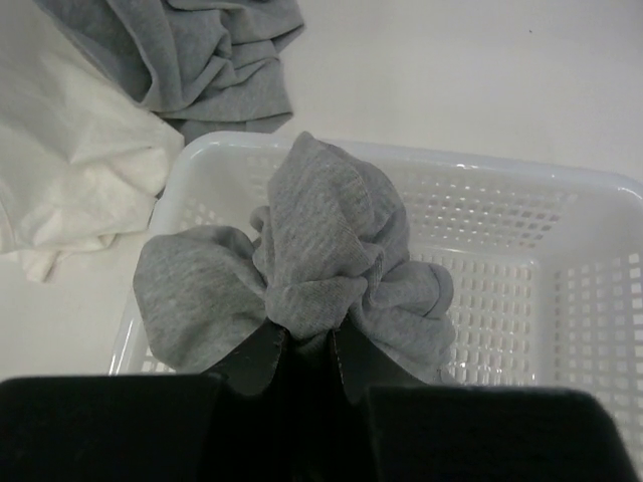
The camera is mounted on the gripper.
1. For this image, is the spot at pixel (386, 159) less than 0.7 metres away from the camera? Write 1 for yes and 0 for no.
1
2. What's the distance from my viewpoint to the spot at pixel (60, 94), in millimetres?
340 millimetres
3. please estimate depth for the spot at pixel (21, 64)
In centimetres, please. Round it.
31 centimetres
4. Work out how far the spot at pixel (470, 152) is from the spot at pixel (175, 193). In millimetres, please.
284 millimetres
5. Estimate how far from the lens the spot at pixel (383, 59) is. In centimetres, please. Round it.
43 centimetres
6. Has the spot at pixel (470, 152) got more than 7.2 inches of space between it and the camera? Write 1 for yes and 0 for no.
1
